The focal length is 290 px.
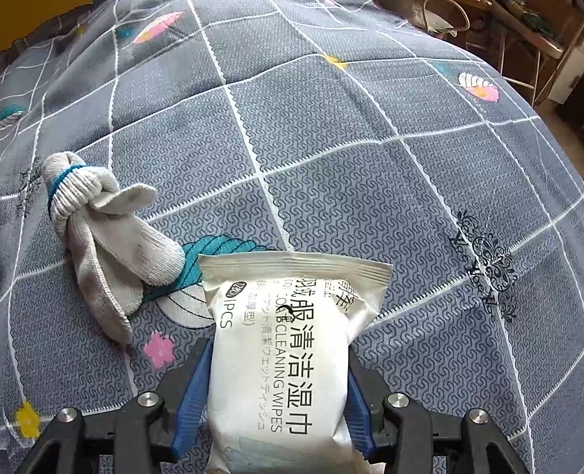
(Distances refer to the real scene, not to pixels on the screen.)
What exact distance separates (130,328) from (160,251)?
4.4cm

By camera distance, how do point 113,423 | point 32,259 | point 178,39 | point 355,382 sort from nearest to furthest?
1. point 113,423
2. point 355,382
3. point 32,259
4. point 178,39

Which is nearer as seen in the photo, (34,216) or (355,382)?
(355,382)

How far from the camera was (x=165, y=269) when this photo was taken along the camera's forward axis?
141mm

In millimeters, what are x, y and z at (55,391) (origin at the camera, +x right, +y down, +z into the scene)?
(-148, 93, 112)

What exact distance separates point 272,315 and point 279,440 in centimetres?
4.3

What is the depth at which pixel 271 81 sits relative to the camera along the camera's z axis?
209mm

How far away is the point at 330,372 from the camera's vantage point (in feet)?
0.275

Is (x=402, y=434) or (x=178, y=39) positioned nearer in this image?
(x=402, y=434)

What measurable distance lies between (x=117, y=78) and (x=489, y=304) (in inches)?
14.99

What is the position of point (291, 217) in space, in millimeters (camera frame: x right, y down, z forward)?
(0, -11, 161)

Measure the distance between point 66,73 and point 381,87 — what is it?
375 mm

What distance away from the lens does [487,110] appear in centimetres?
21.4

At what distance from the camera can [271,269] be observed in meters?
0.114

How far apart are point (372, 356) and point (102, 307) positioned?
0.458ft

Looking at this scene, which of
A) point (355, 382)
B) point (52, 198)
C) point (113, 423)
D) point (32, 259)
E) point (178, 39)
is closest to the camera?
point (113, 423)

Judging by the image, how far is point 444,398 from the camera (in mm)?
116

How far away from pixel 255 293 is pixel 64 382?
14.3 centimetres

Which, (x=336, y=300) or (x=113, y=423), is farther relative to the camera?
(x=336, y=300)

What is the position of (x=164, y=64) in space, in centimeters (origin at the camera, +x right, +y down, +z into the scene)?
(-12.2, -17.9, 22.9)

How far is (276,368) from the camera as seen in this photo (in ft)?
0.281

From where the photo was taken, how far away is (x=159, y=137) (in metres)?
0.193

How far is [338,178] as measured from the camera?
172mm
